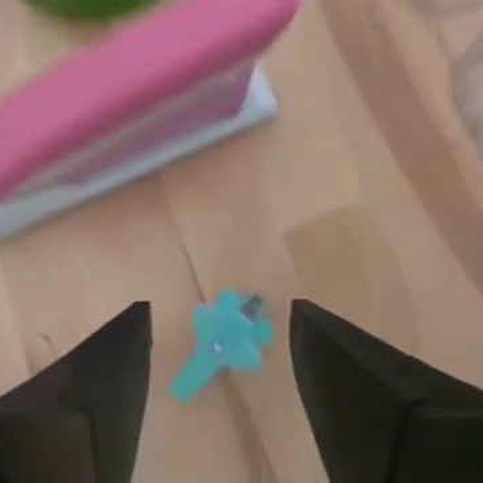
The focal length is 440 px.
If pixels are streamed from the bottom row upward, does the small teal stapler remover at pixel 219,344 arrive after the pink stapler at pixel 103,110? Answer: no
To stack the small teal stapler remover at pixel 219,344 on top of the pink stapler at pixel 103,110, which way across the picture must the small teal stapler remover at pixel 219,344 be moved, right or left? Answer: left
Is the statement 'the pink stapler at pixel 103,110 is to the left of the gripper, as the camera sees it' false or true? Answer: true
A curtain is raised over the photo from its bottom edge. Which of the small teal stapler remover at pixel 219,344 or the pink stapler at pixel 103,110 gets covered first? Answer: the small teal stapler remover
